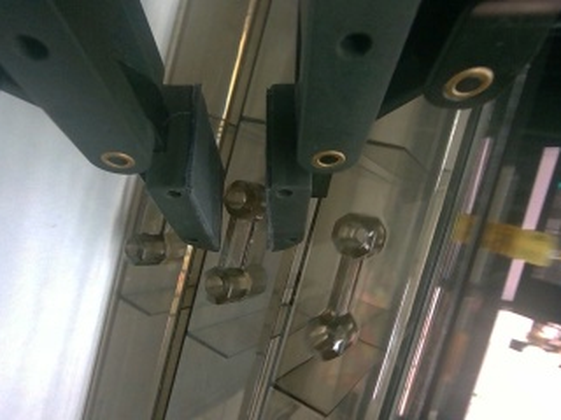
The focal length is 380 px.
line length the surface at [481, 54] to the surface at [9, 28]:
0.062 m.
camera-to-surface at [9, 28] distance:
0.045 m.
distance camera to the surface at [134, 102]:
0.063 m.
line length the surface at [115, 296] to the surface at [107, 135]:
0.093 m.
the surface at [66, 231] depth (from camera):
0.121 m.
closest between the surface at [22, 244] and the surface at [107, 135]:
The surface at [107, 135].
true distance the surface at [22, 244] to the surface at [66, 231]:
0.013 m.
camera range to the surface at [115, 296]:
0.140 m.
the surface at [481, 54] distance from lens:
0.054 m.
